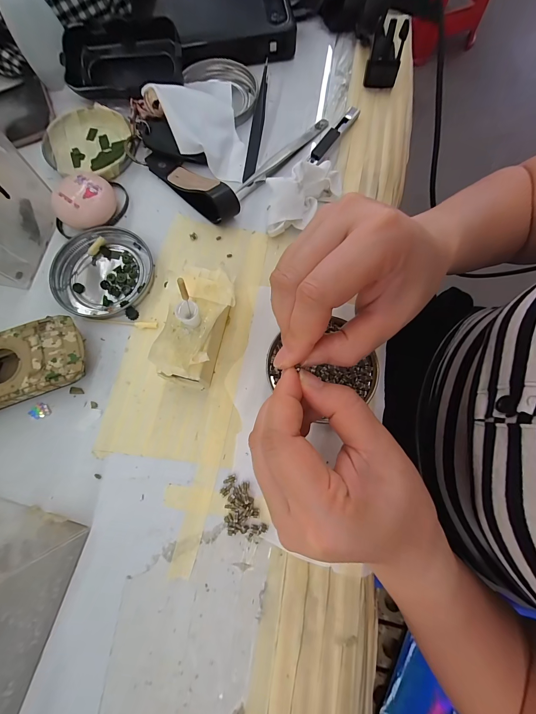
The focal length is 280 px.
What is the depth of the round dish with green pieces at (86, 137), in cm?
26.2
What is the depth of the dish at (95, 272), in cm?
23.1
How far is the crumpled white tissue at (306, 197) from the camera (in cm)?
23.6
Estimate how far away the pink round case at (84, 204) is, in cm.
23.6
